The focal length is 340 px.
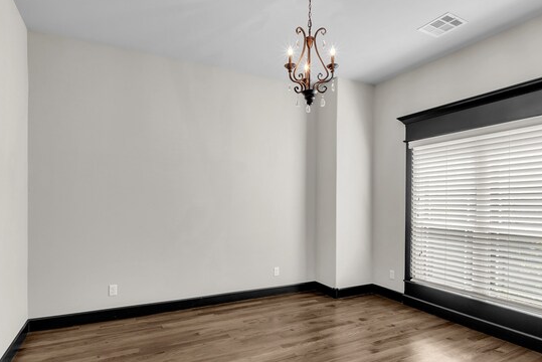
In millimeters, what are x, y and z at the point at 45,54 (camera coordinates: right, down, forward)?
(-2261, -1263, 3382)

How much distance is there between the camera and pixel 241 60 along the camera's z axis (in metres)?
4.08

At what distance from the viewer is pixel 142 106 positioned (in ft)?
12.5

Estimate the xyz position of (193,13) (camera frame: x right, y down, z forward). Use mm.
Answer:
(-697, -1501, 3054)

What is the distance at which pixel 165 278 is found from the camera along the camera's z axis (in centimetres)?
386

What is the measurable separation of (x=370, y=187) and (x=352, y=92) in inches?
54.5

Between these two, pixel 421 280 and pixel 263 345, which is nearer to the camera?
pixel 263 345

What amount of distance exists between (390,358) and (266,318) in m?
1.40

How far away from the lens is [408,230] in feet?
14.1

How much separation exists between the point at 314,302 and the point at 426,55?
3.28 meters

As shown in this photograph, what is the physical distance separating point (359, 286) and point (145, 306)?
2849 millimetres

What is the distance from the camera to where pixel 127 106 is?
3.74 metres

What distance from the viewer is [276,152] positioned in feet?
15.4

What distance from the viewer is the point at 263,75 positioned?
4.57m

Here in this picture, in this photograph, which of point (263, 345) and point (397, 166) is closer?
point (263, 345)

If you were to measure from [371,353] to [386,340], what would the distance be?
0.37 metres

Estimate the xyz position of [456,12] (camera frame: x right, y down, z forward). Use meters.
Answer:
(1.63, -1.48, 3.02)

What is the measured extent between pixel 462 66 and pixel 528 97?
32.2 inches

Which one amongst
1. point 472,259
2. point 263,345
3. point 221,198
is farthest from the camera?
point 221,198

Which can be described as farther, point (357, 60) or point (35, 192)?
point (357, 60)

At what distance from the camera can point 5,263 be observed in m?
2.57

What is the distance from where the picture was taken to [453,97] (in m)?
3.85

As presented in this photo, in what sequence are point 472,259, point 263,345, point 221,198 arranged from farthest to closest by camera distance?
point 221,198 > point 472,259 > point 263,345
